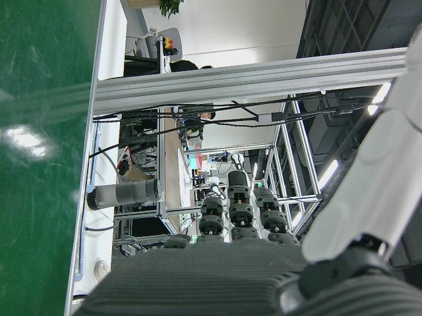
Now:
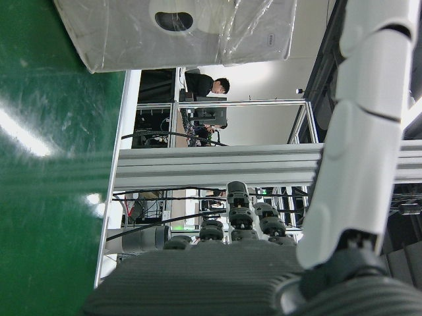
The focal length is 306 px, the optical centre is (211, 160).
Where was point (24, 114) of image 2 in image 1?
out of view
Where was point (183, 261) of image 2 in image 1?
on the gripper
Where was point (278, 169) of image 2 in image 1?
[233, 83]
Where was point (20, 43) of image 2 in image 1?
out of view
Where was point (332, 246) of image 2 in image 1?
on the gripper
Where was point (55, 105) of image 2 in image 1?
out of view
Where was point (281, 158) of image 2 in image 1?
[235, 74]
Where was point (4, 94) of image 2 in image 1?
out of view
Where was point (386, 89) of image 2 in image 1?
out of view
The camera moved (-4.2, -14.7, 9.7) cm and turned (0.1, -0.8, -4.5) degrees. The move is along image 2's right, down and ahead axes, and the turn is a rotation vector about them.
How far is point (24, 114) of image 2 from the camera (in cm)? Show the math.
In image 1: out of view, so can't triangulate
Estimated depth ≈ 15.9 cm
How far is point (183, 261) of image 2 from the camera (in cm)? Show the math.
In image 1: it moves with the camera, so can't triangulate
Estimated depth ≈ 8.4 cm
